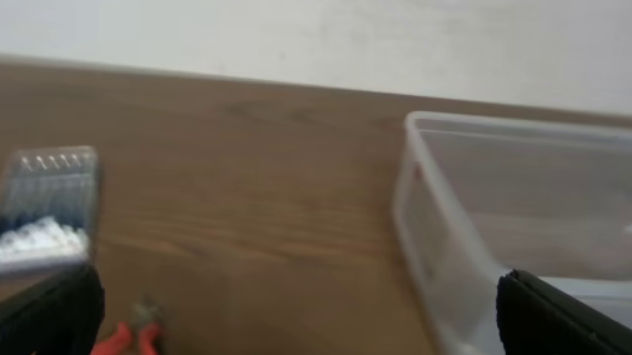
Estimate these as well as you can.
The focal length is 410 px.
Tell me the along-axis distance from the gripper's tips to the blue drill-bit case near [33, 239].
approximately 16.9 cm

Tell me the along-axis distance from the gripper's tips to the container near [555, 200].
approximately 26.4 cm

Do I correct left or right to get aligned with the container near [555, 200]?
right

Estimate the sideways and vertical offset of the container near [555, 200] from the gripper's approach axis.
right 25.1 cm / down 15.1 cm

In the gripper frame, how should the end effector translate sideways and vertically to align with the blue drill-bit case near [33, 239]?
left 20.1 cm / down 12.3 cm

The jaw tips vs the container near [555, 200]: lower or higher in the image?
lower

